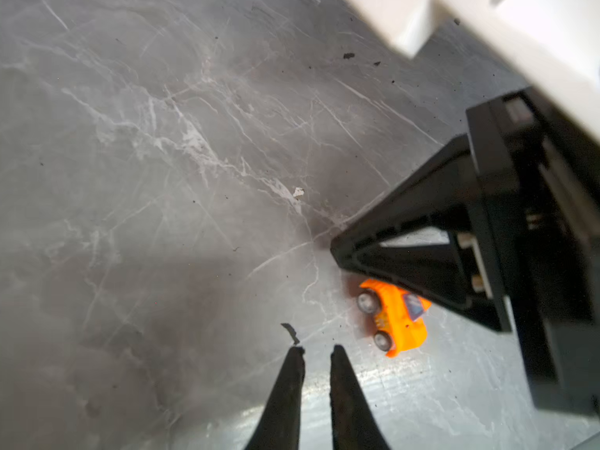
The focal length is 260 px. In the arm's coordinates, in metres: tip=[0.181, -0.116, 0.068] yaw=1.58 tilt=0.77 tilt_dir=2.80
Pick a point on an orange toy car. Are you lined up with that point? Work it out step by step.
Orange toy car: pixel (394, 307)
Spot straight below the gripper: (279, 332)
Error right in the picture ≈ 0.064 m
Error up in the picture ≈ 0.012 m
Picture right, in the arm's axes = (cos(yaw), sin(yaw)) = (cos(1.58), sin(1.58)) = (-0.009, 1.000)
Picture up, in the arm's axes = (-sin(yaw), cos(yaw)) = (-1.000, -0.009)
Move = error right × picture right + error up × picture up = 0.064 × (-0.009, 1.000) + 0.012 × (-1.000, -0.009) = (-0.013, 0.064) m
New position = tip + move = (0.181, -0.116) + (-0.013, 0.064) = (0.168, -0.052) m
Length of the move = √((-0.013)² + 0.064²) = 0.065 m
Lined up (within 0.02 m)? 0.065 ≥ 0.02, so no
